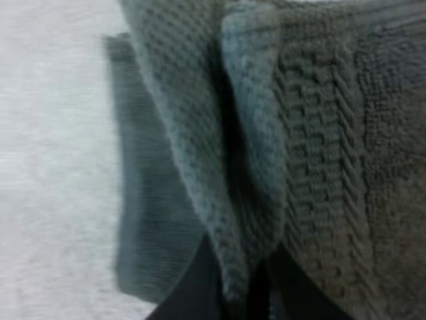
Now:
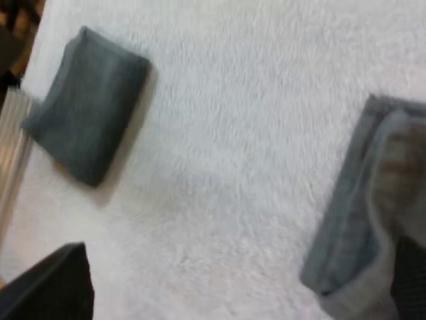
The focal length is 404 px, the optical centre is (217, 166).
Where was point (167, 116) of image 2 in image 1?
out of view
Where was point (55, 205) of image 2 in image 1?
out of view
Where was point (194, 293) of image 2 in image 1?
out of view
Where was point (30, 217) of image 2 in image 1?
out of view
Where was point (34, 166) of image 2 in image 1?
out of view
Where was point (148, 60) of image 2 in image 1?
out of view
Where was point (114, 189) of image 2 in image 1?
out of view
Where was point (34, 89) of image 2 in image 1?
out of view
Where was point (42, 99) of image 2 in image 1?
out of view
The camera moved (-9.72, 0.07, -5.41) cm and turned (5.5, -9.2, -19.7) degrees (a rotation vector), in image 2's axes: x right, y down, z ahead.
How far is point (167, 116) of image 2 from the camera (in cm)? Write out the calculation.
Match in image 1: out of view, so can't triangulate
Depth ~ 39.0 cm
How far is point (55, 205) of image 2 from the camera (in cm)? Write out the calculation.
Match in image 1: out of view, so can't triangulate
Depth ~ 49.3 cm
